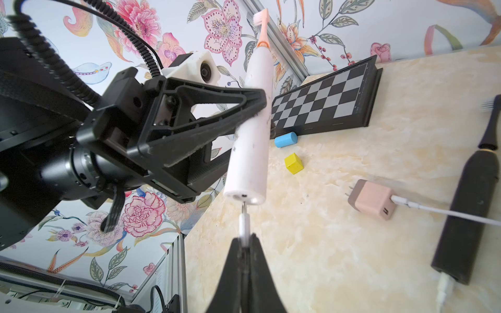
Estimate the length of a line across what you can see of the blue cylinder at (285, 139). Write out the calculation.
True size ≈ 6.2 cm
Edge pixels: (274, 143), (297, 136)
Apparent size = √((297 − 274)² + (143 − 136)²) = 24 px
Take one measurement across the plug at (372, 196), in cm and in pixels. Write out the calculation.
True size ≈ 4.2 cm
Edge pixels: (367, 214), (377, 184)
Apparent size = √((377 − 367)² + (214 − 184)²) = 32 px
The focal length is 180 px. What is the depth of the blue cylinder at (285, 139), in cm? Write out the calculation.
Distance from the camera = focal length × true size / apparent size = 180 × 6.2 / 24 = 46.5 cm
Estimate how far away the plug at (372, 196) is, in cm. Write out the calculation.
Distance from the camera = focal length × true size / apparent size = 180 × 4.2 / 32 = 23.6 cm
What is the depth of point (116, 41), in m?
0.483
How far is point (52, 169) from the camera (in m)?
0.127
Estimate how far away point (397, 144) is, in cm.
28.1
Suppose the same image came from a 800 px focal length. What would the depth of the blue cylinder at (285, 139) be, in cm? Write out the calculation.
Distance from the camera = focal length × true size / apparent size = 800 × 6.2 / 24 = 206.7 cm
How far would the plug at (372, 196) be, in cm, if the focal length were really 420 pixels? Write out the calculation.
Distance from the camera = focal length × true size / apparent size = 420 × 4.2 / 32 = 55.1 cm
